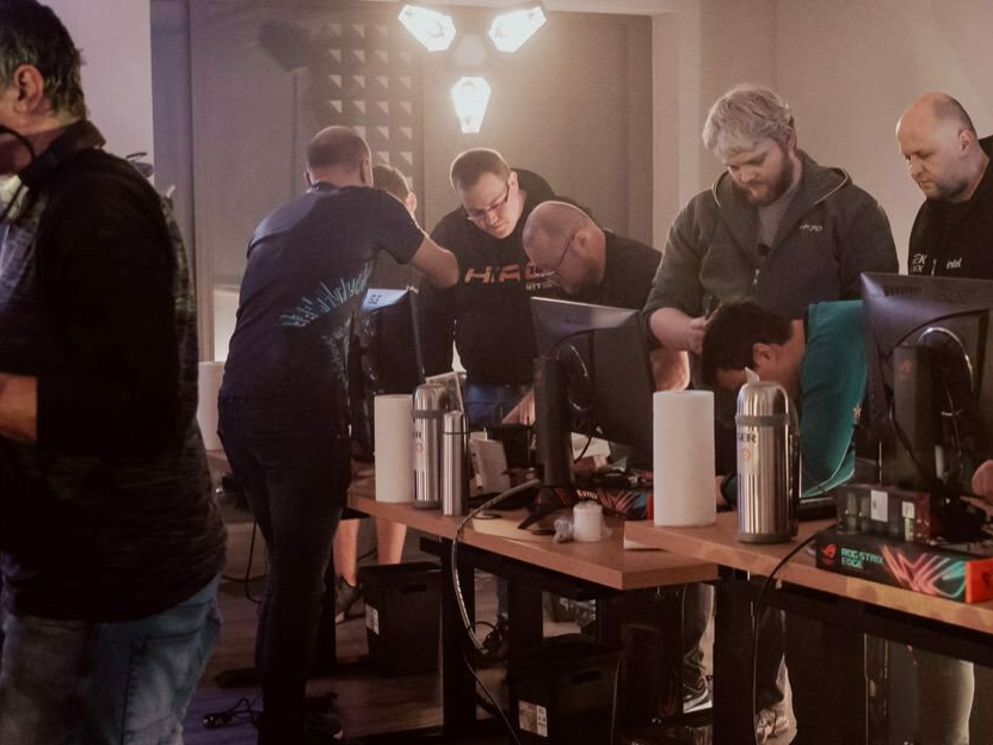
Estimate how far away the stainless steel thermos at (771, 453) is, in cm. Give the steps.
Edges: (766, 382), (766, 544)
Real span parallel to the image plane ~ 31.0 cm
Span in the image = 544 - 382 = 162 px
Focal length ~ 1930 px
Depth = focal length * real span / span in the image = 1930 * 31.0 / 162 = 369.3 cm
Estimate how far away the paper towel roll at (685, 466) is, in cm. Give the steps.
Edges: (685, 389), (685, 527)
Real span parallel to the image plane ~ 28.0 cm
Span in the image = 527 - 389 = 138 px
Depth = focal length * real span / span in the image = 1930 * 28.0 / 138 = 391.6 cm
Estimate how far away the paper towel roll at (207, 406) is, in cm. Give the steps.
Edges: (211, 360), (207, 450)
Real span parallel to the image plane ~ 31.4 cm
Span in the image = sqrt((211 - 207)**2 + (450 - 360)**2) = 90 px
Depth = focal length * real span / span in the image = 1930 * 31.4 / 90 = 673.4 cm
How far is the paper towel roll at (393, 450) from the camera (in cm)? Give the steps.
Edges: (393, 394), (393, 503)
Real span parallel to the image plane ~ 26.2 cm
Span in the image = 503 - 394 = 109 px
Depth = focal length * real span / span in the image = 1930 * 26.2 / 109 = 463.9 cm
